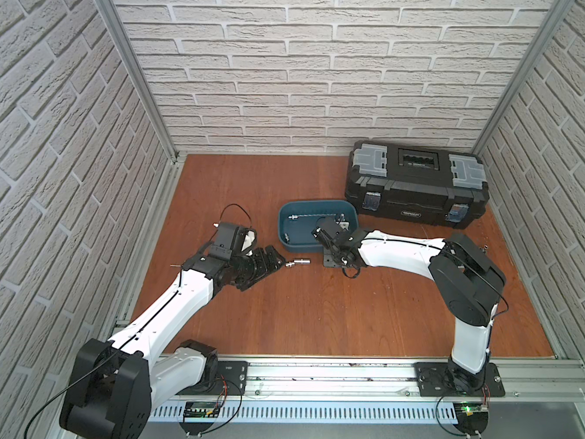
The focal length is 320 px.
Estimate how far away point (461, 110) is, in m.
1.118
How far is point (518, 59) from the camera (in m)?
0.964
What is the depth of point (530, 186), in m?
0.954
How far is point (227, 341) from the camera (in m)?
0.817
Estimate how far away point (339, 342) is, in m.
0.814
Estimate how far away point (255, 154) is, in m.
1.239
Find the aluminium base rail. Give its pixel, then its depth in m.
(276, 389), 0.749 m
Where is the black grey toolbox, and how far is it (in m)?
(451, 182), 0.918 m
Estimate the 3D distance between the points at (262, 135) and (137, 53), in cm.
47.1
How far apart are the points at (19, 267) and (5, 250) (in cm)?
5.0
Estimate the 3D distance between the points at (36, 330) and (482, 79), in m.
1.339
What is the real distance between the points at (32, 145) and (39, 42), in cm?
21.0
